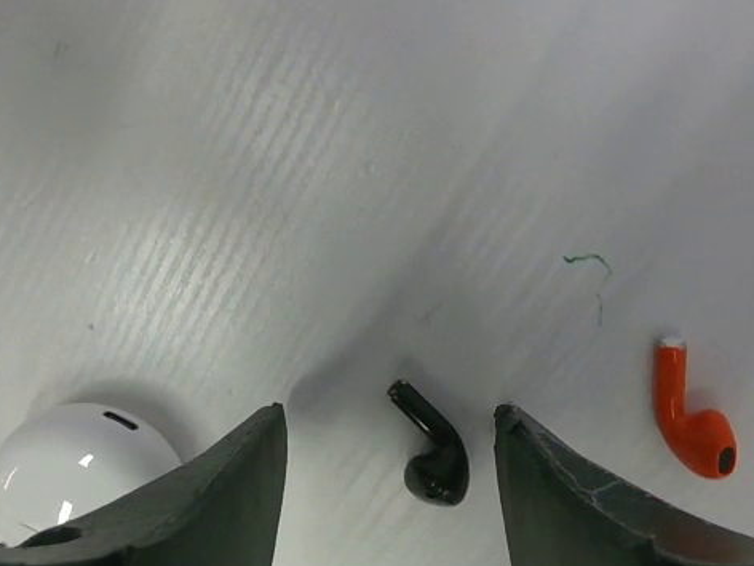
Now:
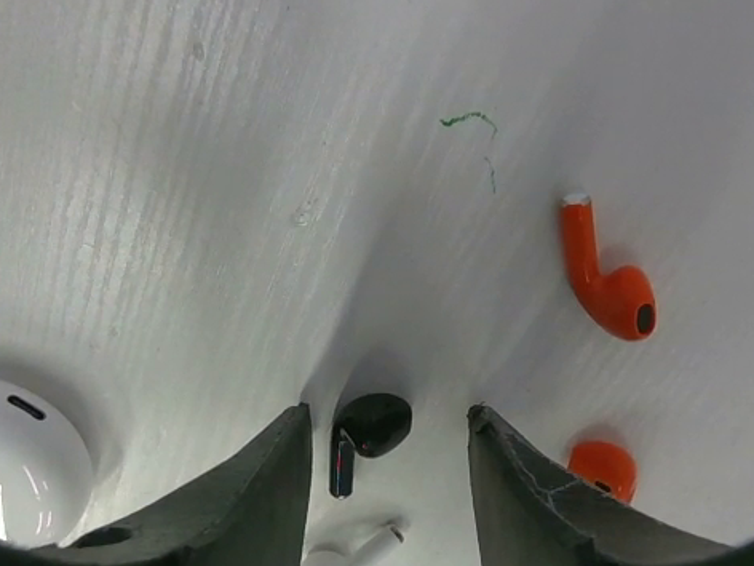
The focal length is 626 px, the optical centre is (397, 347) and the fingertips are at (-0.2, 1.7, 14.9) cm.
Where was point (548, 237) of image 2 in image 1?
[642, 373]
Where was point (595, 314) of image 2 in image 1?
[675, 448]
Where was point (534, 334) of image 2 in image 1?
[613, 457]
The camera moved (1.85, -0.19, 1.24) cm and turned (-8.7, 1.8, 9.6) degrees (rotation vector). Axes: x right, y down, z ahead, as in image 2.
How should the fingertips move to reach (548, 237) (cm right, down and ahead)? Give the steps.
Match in image 1: (642, 373)
Lens distortion: small
Corrected for the turn = (642, 373) rotated by (8.7, -1.8, -9.6) degrees = (615, 239)
Parallax in x = 615 - 548 = 67 px
Pixels from centre = 615 - 397 = 218 px
Depth = (focal length * move right - pixels from centre * move ahead) / parallax = (626 * 1.85 - 218 * 1.24) / 67 = (1158.1 - 270.32) / 67 = 887.78 / 67 = 13.3 cm
Right of the camera = (x - centre x) * depth / focal length = (548 - 397) * 13.3 / 626 = 3.2 cm
Down from the camera = (y - centre y) * depth / focal length = (237 - 347) * 13.3 / 626 = -2.3 cm
From the fingertips = (right, down, depth) - fingertips = (3.2, -2.3, 13.3) - (-0.2, 1.7, 14.9) = (3.4, -4.0, -1.6) cm
Would the fingertips close on that exact spot? no
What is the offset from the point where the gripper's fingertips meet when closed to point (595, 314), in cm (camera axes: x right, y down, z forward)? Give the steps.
Match in image 1: (675, 448)
Lens distortion: small
Corrected for the turn = (675, 448) rotated by (8.7, -1.8, -9.6) degrees = (655, 307)
Parallax in x = 655 - 595 = 60 px
Pixels from centre = 655 - 397 = 258 px
Depth = (focal length * move right - pixels from centre * move ahead) / parallax = (626 * 1.85 - 258 * 1.24) / 60 = (1158.1 - 319.92) / 60 = 838.18 / 60 = 14.0 cm
Right of the camera = (x - centre x) * depth / focal length = (595 - 397) * 14.0 / 626 = 4.4 cm
Down from the camera = (y - centre y) * depth / focal length = (314 - 347) * 14.0 / 626 = -0.7 cm
From the fingertips = (right, down, depth) - fingertips = (4.4, -0.7, 14.0) - (-0.2, 1.7, 14.9) = (4.6, -2.4, -0.9) cm
Would the fingertips close on that exact spot? no
